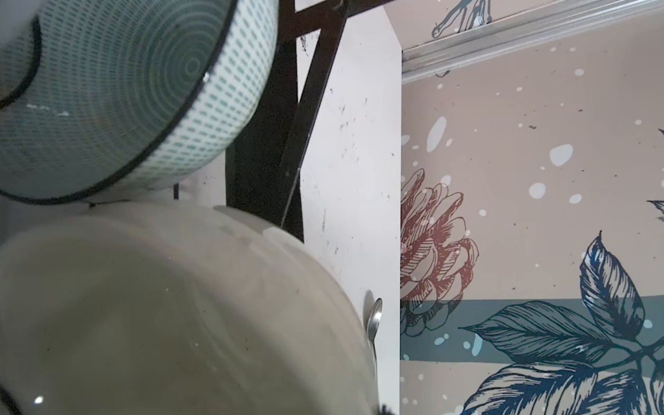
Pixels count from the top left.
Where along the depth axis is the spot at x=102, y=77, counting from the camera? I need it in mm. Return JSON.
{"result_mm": 139}

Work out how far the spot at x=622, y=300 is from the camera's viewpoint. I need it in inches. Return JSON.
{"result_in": 16.6}

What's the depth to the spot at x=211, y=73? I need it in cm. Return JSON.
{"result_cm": 8.4}

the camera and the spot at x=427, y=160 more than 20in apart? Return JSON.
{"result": true}

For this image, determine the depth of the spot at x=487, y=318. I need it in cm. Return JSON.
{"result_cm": 49.9}

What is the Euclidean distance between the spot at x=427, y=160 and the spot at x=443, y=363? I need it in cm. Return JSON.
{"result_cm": 31.9}

